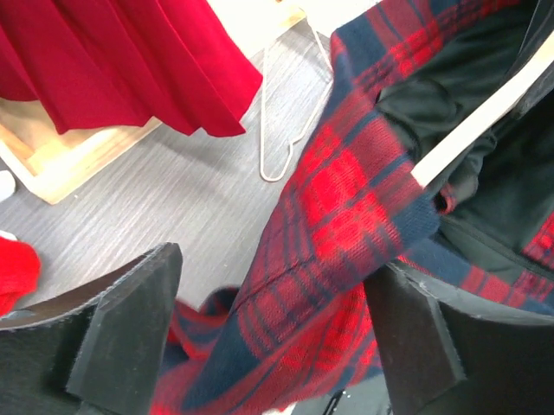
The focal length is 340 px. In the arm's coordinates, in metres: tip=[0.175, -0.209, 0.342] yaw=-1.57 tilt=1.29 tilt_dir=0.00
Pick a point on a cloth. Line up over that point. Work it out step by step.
Cloth: pixel (102, 62)
Spot straight below the gripper: (270, 322)
Error right in the image ~ -0.192 m
Error up in the image ~ 0.267 m
Image right, in the arm's axes = (cos(yaw), sin(yaw)) = (cos(-1.57), sin(-1.57)) = (0.001, -1.000)
Image up, in the arm's axes = (-sin(yaw), cos(yaw)) = (1.000, 0.001)
Move = error right * image right + error up * image up = -0.192 * (0.001, -1.000) + 0.267 * (1.000, 0.001) = (0.267, 0.192) m
New position = tip + move = (0.175, -0.209) + (0.267, 0.192) = (0.442, -0.017) m
Distance to move = sqrt(0.267**2 + 0.192**2) = 0.329 m
Lined up before the move (within 0.02 m)? 0.329 >= 0.02, so no
